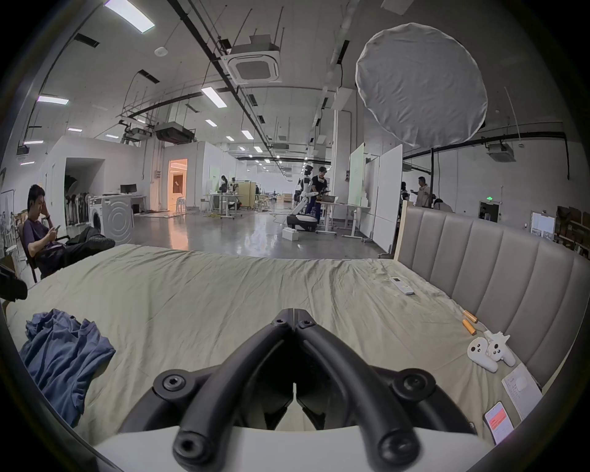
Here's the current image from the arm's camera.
### Which would the camera see as farther away: pixel column 386, row 99 or pixel column 320, row 99? Answer in a sentence.
I think pixel column 320, row 99.

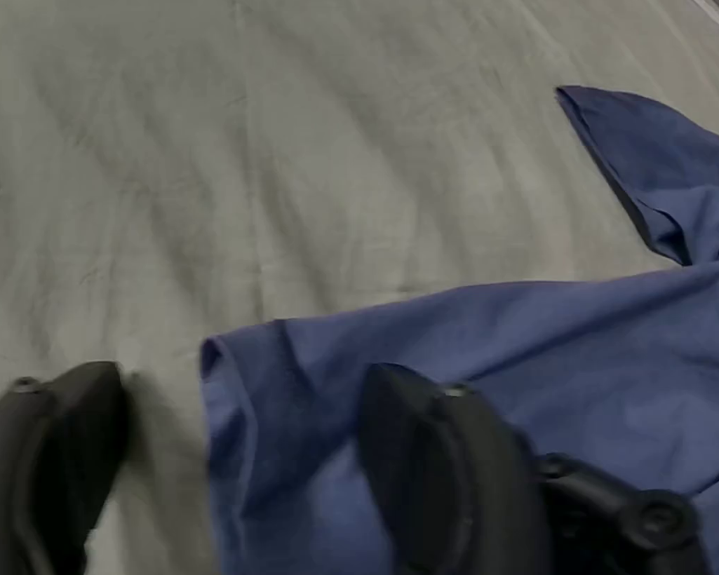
### Which would the camera see as farther away: pixel column 115, row 332 or pixel column 528, row 242? Answer in a sentence.
I think pixel column 528, row 242.

